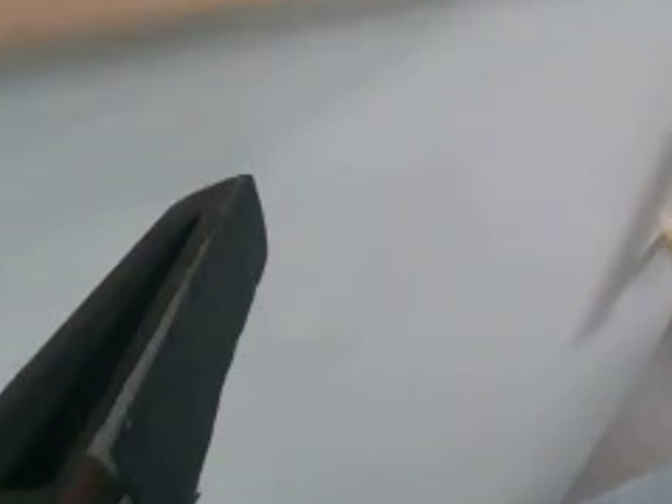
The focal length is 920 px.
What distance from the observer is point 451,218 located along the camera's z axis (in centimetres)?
28.8

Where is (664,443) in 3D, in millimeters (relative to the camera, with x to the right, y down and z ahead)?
(289, 170, 770)

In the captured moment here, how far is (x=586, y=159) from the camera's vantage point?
11.31 inches

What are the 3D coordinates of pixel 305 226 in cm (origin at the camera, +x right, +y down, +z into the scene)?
(-0.7, -0.7, 26.2)

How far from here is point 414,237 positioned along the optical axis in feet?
0.949

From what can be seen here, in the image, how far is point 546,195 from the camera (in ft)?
0.974

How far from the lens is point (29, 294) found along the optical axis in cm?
24.1

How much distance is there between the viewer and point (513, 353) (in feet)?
1.318

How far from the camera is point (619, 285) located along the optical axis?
1.264ft

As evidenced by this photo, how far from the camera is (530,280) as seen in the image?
34.5 cm

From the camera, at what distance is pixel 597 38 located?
23.9 centimetres

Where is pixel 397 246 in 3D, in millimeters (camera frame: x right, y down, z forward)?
(21, -2, 291)
